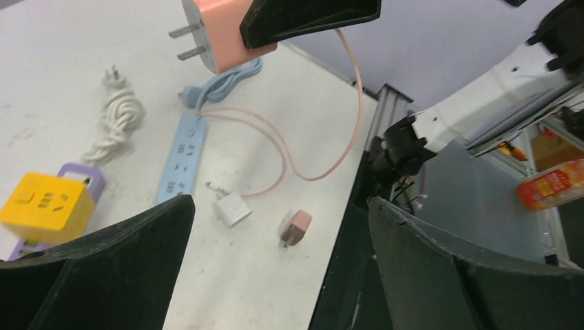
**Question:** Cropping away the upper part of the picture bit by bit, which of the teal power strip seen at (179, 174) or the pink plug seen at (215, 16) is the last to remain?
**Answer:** the teal power strip

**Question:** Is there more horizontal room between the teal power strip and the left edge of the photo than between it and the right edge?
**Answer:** no

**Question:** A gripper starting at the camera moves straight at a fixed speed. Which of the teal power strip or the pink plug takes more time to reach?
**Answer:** the teal power strip

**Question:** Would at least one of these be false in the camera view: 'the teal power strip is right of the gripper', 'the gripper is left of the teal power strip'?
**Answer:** yes

